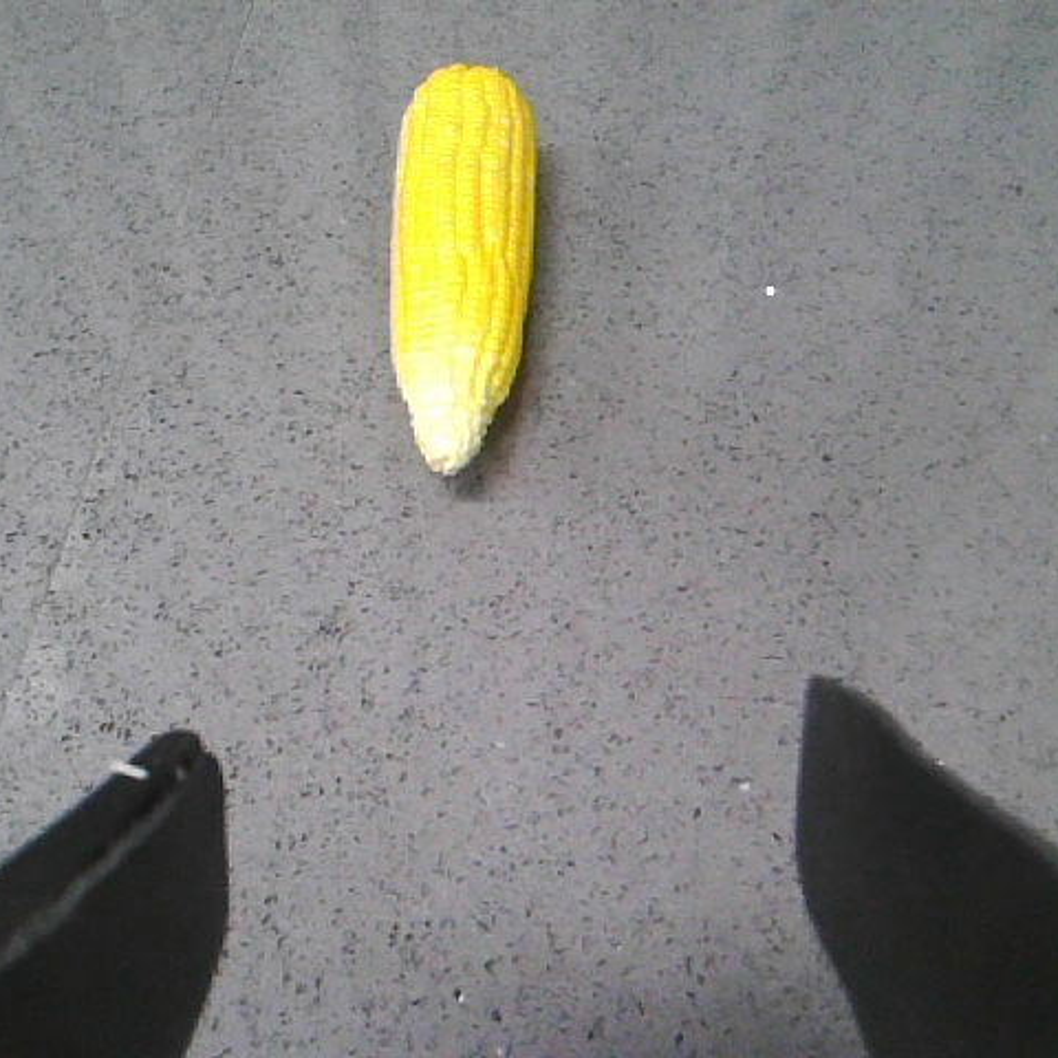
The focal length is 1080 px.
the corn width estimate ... 0.045 meters
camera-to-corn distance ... 0.361 meters
